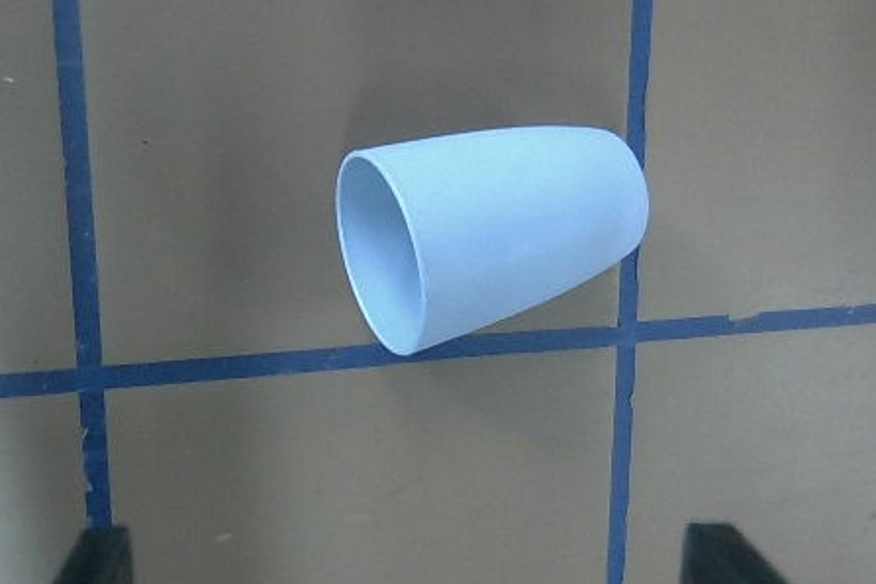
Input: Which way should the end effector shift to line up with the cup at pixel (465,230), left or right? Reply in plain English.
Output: To line up with the cup at pixel (465,230), the gripper must shift right.
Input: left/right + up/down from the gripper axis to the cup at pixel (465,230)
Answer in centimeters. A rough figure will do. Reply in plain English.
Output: To center the cup at pixel (465,230) on the tool axis, the gripper moves 3 centimeters to the right and 4 centimeters up.
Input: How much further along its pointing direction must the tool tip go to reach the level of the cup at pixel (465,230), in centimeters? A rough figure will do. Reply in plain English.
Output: Projected onto the approach axis, the distance from the fingertips to the cup at pixel (465,230) comes to 17 centimeters.
